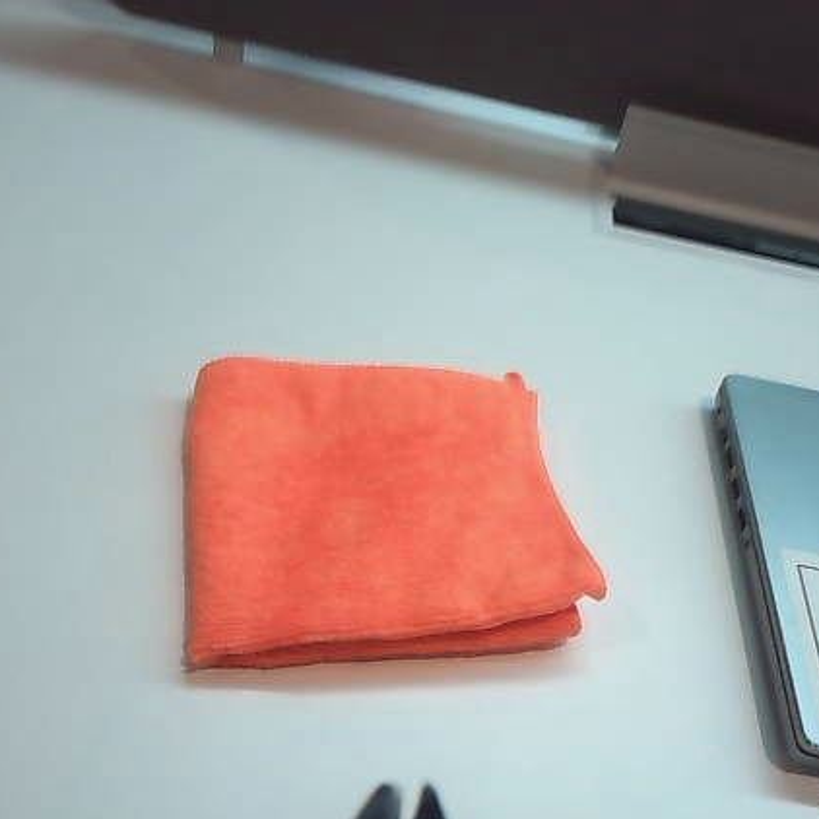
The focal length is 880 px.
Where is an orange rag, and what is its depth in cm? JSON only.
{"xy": [373, 509], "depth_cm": 34.8}
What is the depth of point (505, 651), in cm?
33.4
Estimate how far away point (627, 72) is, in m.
0.675
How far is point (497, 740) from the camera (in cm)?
30.8
